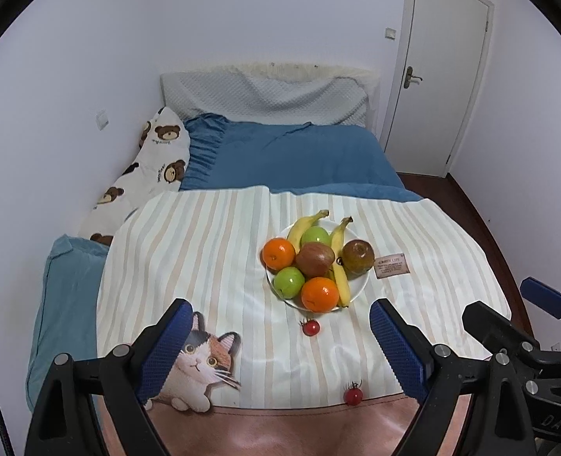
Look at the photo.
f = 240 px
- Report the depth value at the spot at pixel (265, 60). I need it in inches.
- about 48.1 in
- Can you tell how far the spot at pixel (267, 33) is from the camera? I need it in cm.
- about 109.0 cm
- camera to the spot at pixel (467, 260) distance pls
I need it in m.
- about 0.384 m
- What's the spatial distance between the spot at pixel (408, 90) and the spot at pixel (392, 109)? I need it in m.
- about 0.201 m
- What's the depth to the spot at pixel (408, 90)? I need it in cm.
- about 132.1 cm
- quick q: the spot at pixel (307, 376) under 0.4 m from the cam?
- yes
